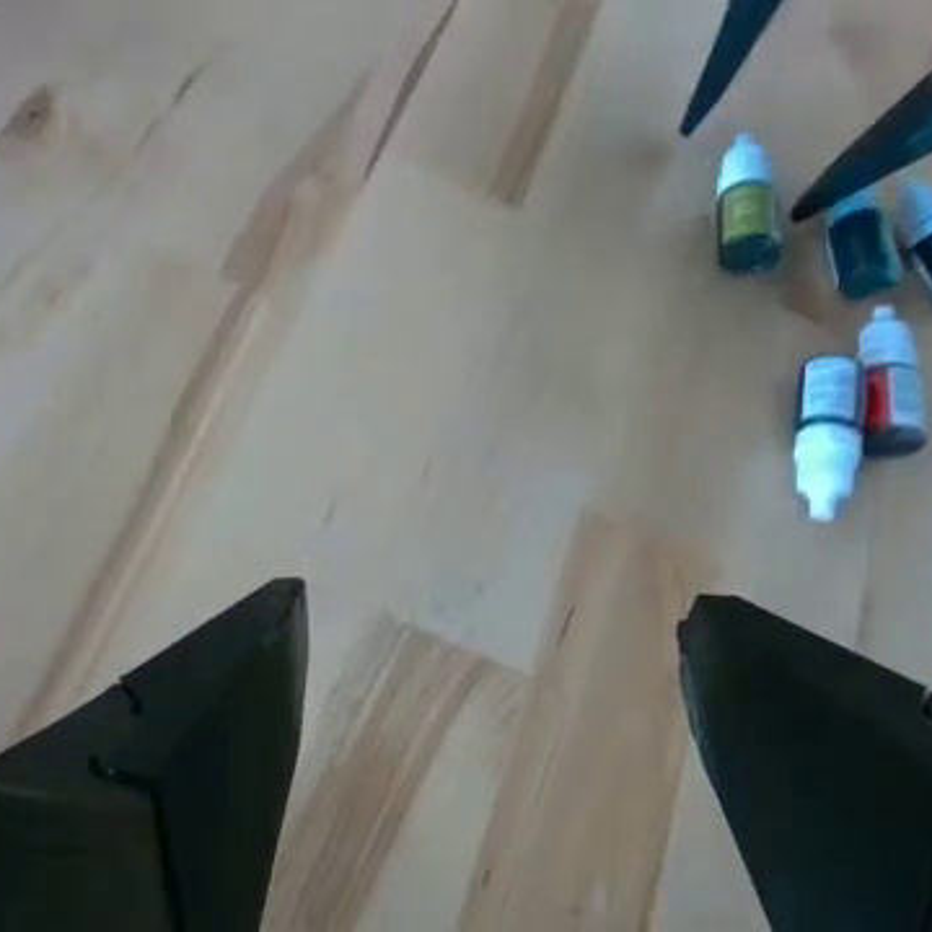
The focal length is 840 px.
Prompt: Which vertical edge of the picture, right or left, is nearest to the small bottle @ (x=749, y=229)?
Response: right

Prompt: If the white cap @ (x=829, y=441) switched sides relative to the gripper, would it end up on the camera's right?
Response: no

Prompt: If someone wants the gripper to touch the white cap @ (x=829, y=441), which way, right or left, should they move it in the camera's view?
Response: right

